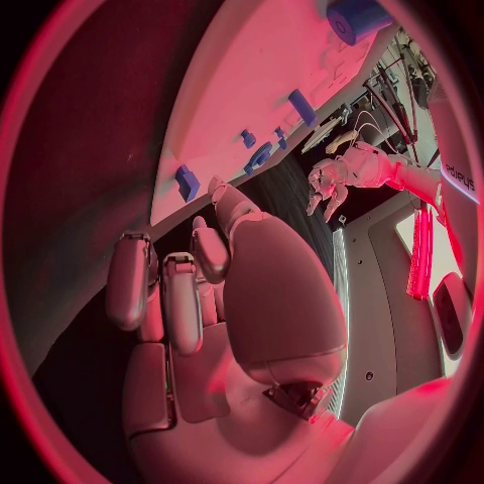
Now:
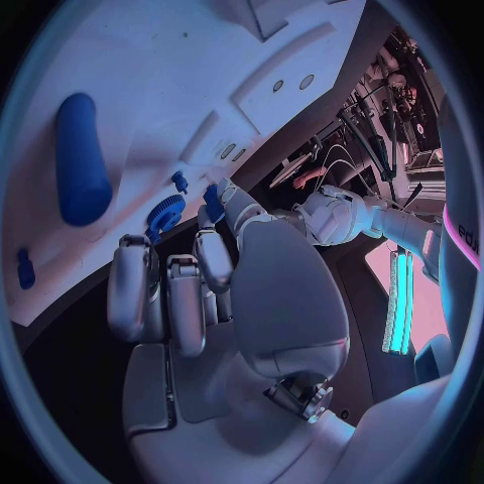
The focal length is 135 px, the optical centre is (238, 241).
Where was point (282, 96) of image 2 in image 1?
[330, 89]
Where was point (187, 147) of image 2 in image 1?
[289, 114]
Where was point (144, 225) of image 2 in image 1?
[248, 160]
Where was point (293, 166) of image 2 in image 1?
[325, 130]
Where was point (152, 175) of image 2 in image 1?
[273, 125]
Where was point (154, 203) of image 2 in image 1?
[261, 144]
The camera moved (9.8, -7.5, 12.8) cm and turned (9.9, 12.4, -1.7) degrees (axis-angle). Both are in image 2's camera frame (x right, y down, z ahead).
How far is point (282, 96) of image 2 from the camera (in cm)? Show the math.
Match in image 1: (330, 89)
Lens distortion: too large to triangulate
Depth by eye ≈ 11.3 cm
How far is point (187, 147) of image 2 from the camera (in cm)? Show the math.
Match in image 1: (289, 114)
Lens distortion: too large to triangulate
Depth by eye ≈ 11.0 cm
